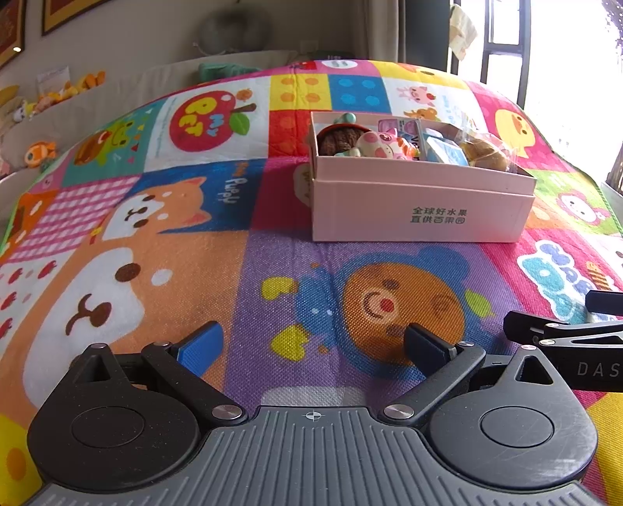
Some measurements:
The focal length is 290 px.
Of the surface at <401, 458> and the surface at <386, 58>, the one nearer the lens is the surface at <401, 458>.
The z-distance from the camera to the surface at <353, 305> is 0.175 m.
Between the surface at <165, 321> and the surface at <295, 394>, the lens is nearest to the surface at <295, 394>.
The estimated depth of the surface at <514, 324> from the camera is 0.141 m.
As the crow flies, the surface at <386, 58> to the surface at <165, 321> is 0.901 m.
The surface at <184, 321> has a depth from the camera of 0.160 m.
